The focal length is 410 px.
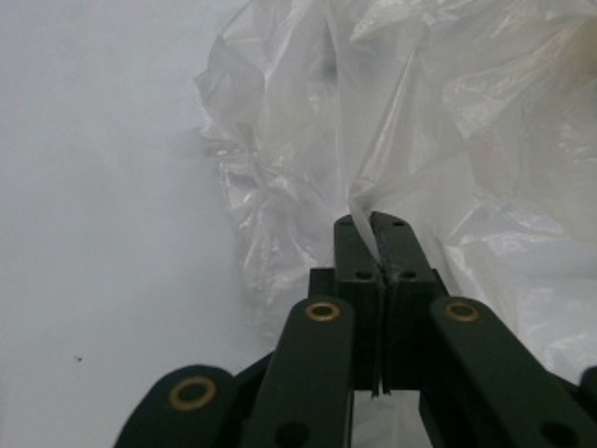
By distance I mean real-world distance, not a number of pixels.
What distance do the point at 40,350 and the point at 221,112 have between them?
0.309 ft

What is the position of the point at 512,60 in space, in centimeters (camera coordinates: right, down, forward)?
(8.2, -6.3, 14.9)

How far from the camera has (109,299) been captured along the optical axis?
0.127 meters

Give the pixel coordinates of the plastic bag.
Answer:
(508, 187)

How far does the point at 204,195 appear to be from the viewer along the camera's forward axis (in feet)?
0.461

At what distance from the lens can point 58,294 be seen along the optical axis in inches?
5.08

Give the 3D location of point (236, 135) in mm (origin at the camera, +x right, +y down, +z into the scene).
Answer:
(-21, -31, 142)

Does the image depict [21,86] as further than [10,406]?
Yes

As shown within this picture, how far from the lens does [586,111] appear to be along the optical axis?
13.6 cm

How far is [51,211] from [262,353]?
92mm

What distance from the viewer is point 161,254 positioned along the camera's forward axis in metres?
0.132

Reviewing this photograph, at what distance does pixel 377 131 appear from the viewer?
5.09 inches

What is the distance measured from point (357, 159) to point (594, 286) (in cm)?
7.2

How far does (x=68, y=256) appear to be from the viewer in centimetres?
13.5

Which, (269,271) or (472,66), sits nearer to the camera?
(269,271)

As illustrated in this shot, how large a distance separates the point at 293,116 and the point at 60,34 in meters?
0.122

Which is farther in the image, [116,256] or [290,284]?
[116,256]

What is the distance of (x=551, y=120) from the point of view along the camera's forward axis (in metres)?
0.135
